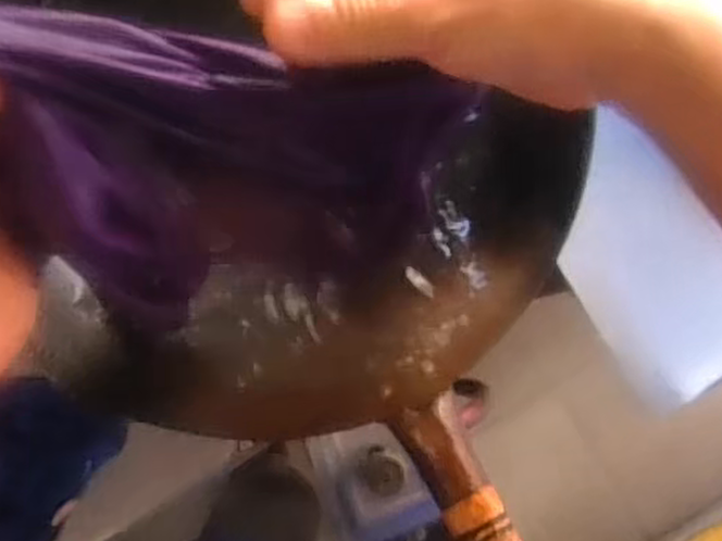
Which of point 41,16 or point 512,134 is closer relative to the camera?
point 41,16

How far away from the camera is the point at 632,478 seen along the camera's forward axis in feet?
4.959

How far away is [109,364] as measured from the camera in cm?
47.1

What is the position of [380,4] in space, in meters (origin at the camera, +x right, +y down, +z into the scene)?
(0.007, -0.095, 0.283)

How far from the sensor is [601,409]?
151.9cm

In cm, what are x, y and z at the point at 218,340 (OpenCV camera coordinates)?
(-8.3, 4.0, 48.2)

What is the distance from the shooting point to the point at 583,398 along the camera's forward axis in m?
1.533

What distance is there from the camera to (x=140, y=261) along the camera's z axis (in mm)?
365

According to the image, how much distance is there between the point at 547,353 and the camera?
1541 mm

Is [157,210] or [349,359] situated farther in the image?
[349,359]

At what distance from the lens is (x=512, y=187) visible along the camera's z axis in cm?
49.3

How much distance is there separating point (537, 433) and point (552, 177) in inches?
46.11

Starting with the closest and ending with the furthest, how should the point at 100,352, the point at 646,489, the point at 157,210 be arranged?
the point at 157,210 → the point at 100,352 → the point at 646,489

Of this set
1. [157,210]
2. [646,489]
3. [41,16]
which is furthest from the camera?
[646,489]

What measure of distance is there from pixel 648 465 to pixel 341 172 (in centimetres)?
121.2

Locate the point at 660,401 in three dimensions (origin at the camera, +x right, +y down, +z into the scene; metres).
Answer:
(0.266, 0.114, 0.715)

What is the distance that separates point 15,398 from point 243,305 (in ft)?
0.716

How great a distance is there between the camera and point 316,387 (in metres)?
0.480

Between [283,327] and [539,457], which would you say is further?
[539,457]

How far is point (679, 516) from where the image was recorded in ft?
4.845

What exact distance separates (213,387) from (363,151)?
6.51 inches

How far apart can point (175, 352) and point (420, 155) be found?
0.610 ft

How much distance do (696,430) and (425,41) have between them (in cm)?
134.8
